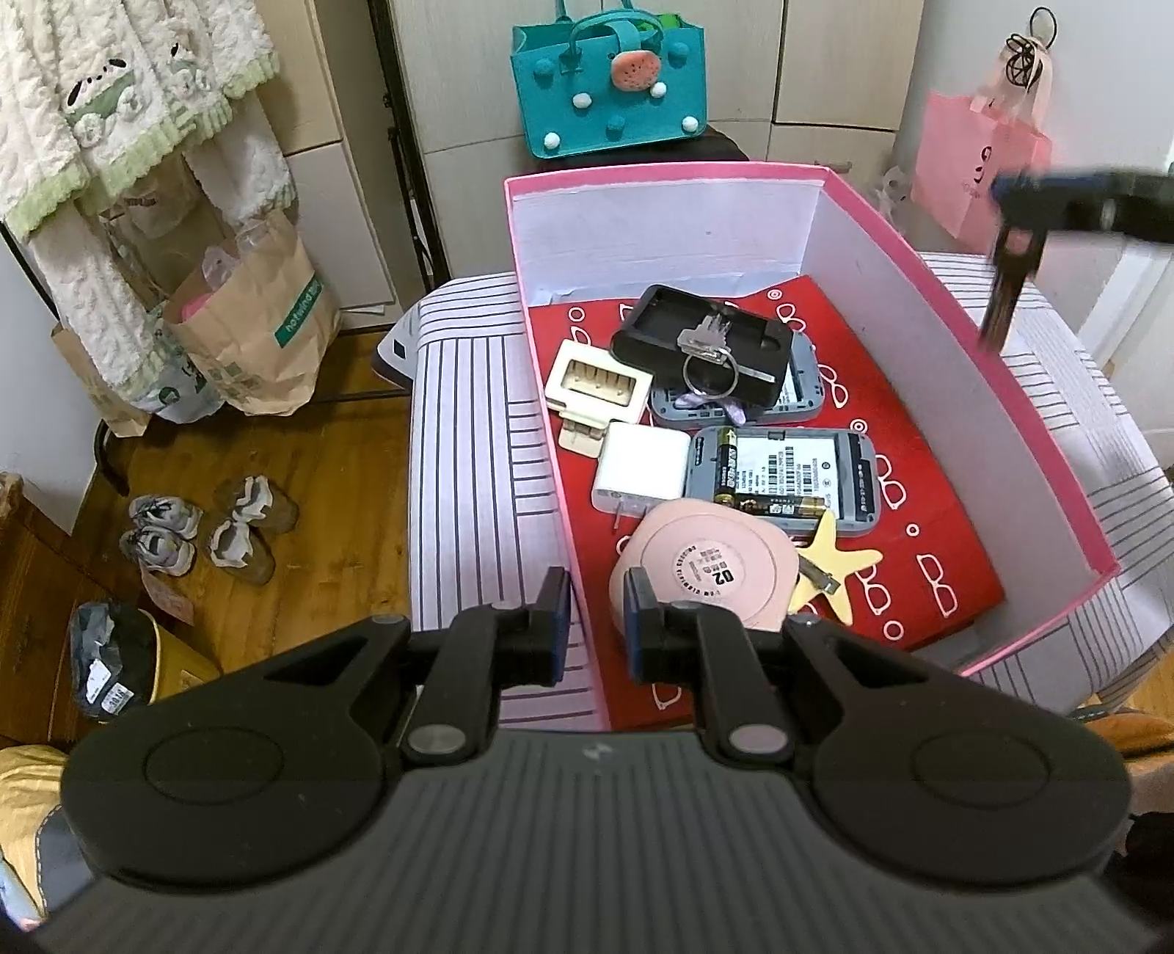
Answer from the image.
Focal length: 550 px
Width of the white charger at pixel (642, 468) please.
It's about 4.2 centimetres across.
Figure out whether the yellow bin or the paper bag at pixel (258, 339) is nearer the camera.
The yellow bin is closest.
